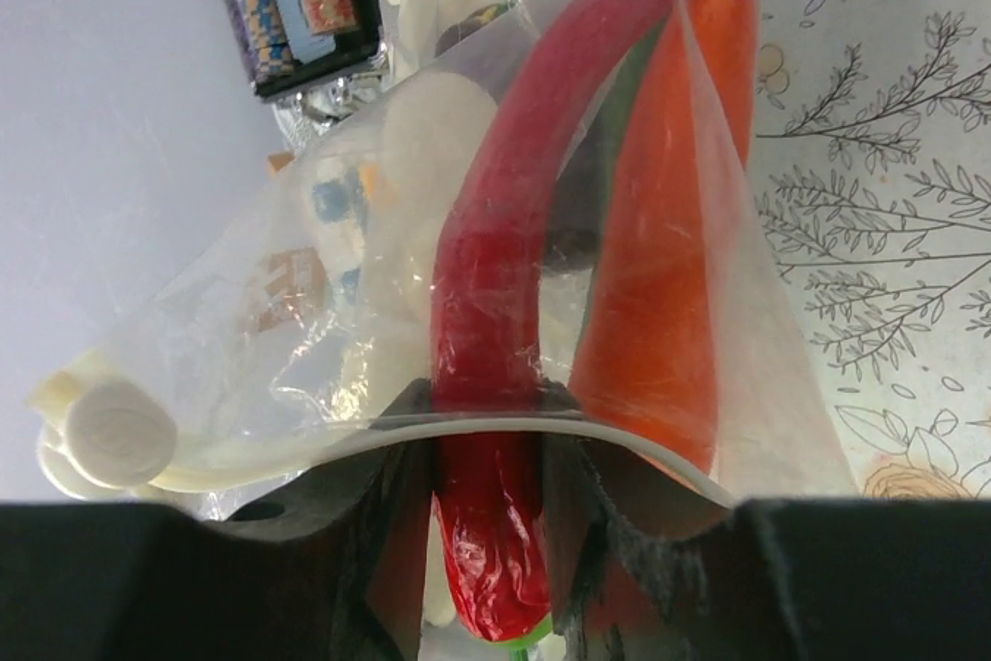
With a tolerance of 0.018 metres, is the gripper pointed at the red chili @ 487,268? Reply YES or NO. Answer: NO
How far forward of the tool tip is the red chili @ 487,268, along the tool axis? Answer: about 5 millimetres
